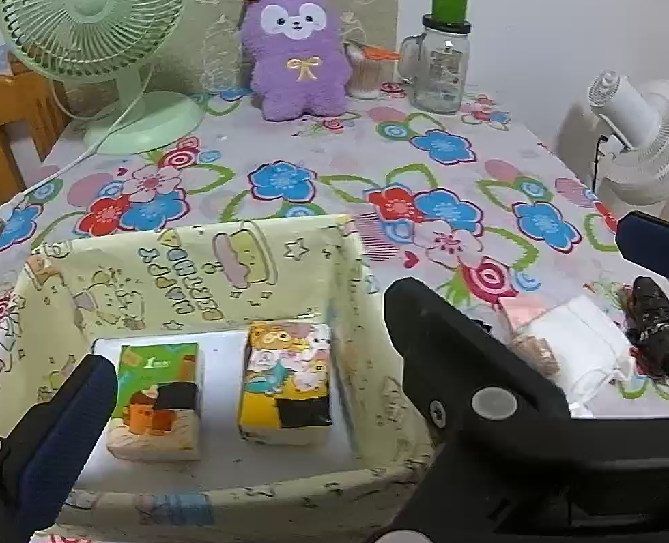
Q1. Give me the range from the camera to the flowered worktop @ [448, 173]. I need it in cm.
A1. It's about 46.3 centimeters away.

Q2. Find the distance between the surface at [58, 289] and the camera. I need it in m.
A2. I'd estimate 0.217 meters.

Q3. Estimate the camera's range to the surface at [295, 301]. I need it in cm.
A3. 26.8 centimeters or so.

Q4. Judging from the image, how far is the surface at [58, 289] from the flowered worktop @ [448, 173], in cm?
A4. It's about 40.7 centimeters.

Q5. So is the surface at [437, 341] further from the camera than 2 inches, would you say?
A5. Yes.

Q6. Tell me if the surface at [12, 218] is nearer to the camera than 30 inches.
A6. Yes.

